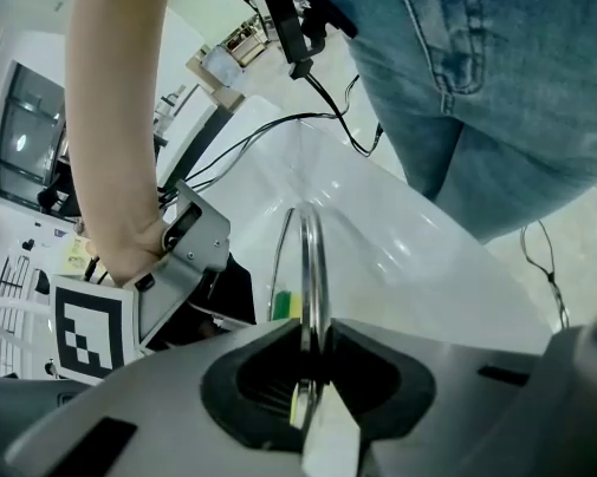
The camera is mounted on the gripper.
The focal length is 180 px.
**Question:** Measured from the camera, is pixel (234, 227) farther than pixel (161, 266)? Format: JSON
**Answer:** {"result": true}

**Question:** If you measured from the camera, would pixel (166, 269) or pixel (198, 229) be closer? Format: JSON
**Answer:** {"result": "pixel (166, 269)"}

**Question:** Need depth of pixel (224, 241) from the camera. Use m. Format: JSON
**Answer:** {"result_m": 0.134}

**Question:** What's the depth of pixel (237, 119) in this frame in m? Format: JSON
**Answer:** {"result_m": 0.304}

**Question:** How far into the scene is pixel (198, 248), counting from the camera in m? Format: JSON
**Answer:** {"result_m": 0.120}

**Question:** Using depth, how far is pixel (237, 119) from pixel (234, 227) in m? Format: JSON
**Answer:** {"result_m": 0.232}

